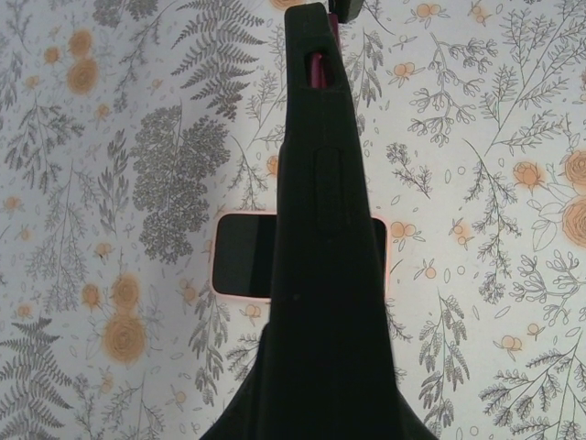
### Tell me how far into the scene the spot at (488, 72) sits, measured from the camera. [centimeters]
That's 31.6 centimeters.

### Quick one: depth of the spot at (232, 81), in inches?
I'd say 15.0 inches.

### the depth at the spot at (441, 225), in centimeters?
30.9 centimeters or so.

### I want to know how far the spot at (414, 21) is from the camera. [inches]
13.4 inches.

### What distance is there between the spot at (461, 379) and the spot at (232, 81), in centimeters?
It comes to 32.5 centimeters.

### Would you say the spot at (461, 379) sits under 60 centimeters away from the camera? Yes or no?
Yes.

